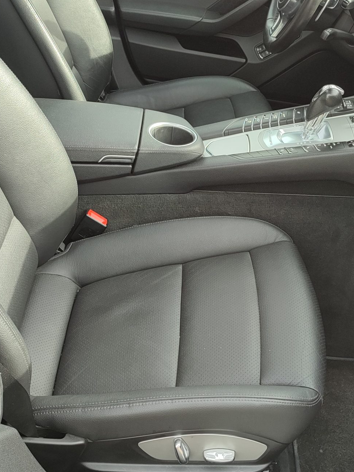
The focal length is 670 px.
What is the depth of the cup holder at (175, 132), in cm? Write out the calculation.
Edges: (149, 131), (195, 137)
Physical size ≈ 9.6 cm
Size in the image = √((195 - 149)² + (137 - 131)²) = 46 px
Distance = focal length · physical size / size in the image = 670 · 9.6 / 46 = 139.8 cm
